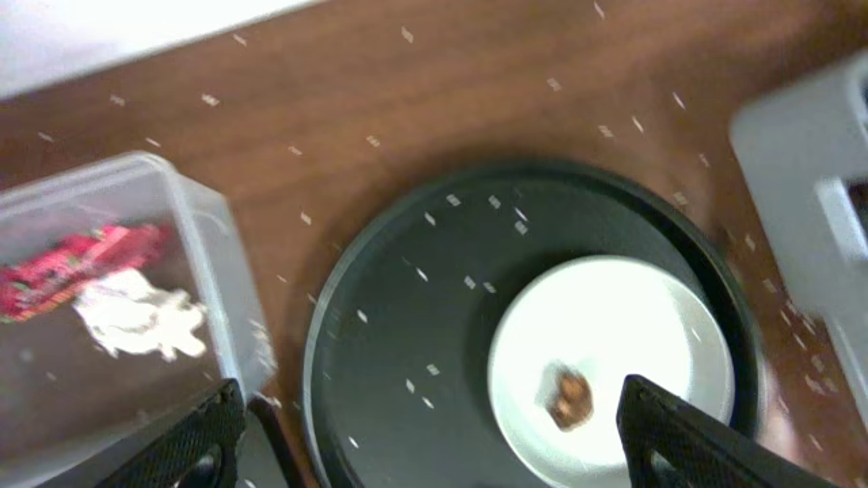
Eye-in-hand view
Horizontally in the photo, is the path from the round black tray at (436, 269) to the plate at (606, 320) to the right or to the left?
right

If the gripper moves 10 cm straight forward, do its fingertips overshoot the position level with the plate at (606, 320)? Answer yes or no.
no

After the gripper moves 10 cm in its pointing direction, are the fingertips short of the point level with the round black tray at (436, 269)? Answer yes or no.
yes

